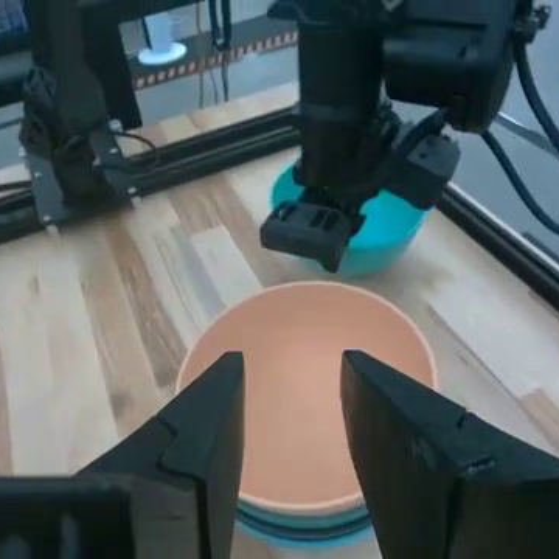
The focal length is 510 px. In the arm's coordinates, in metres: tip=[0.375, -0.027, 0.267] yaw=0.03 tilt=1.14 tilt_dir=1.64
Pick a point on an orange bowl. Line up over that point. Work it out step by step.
Orange bowl: pixel (312, 365)
Where the gripper would land: below the image
Error right in the image ≈ 0.022 m
Error up in the image ≈ 0.160 m
Image right, in the arm's axes = (cos(yaw), sin(yaw)) = (cos(0.03), sin(0.03)) = (1.000, 0.030)
Image up, in the arm's axes = (-sin(yaw), cos(yaw)) = (-0.030, 1.000)
Move = error right * image right + error up * image up = 0.022 * (1.000, 0.030) + 0.160 * (-0.030, 1.000) = (0.017, 0.161) m
New position = tip + move = (0.375, -0.027) + (0.017, 0.161) = (0.392, 0.134) m
Distance to move = sqrt(0.017^2 + 0.161^2) = 0.162 m
Already lined up (within 0.02 m)? 0.162 >= 0.02, so no
